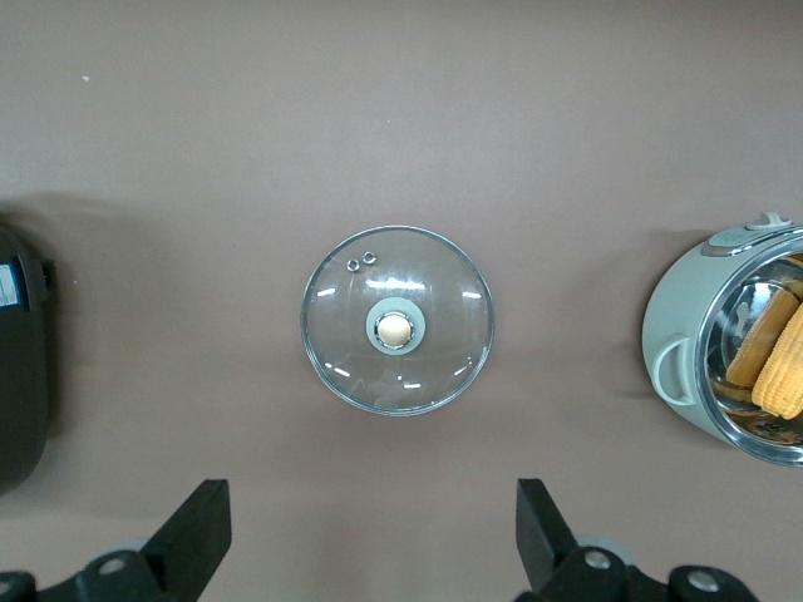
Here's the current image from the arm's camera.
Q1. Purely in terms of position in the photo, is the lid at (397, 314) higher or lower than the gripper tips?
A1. Higher

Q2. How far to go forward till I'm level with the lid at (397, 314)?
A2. Approximately 40.0 centimeters

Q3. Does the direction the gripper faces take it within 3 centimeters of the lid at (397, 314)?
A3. Yes

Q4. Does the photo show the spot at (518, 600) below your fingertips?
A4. Yes

